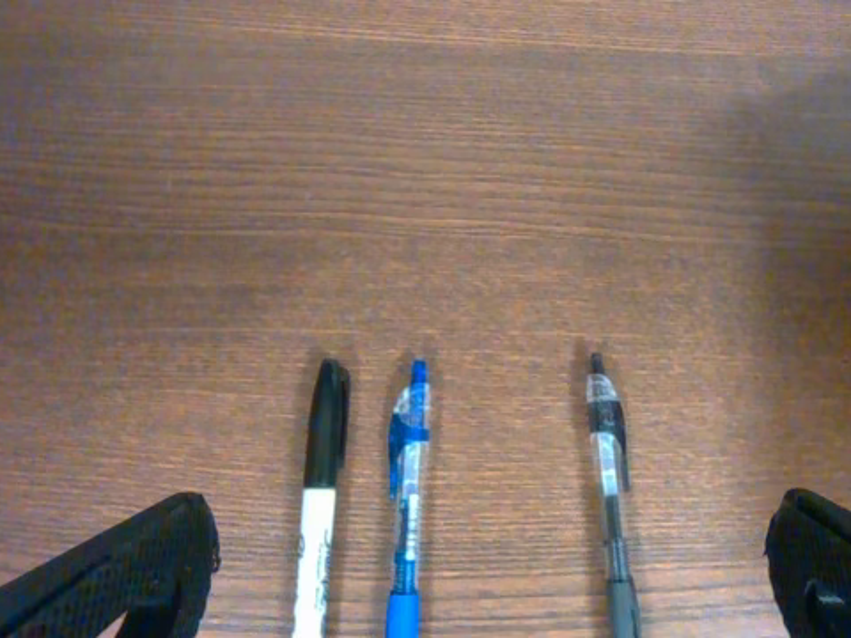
<question>Sweeping your eyes across from the left edge, would the dark slim pen located at (603, 406) be seen before or after the midpoint?</question>
<answer>after</answer>
<question>To push the dark slim pen located at (603, 406) toward the blue pen located at (406, 422), which side of the dark slim pen located at (603, 406) does my hand go on, left or right, from the camera's view?</question>
<answer>right</answer>
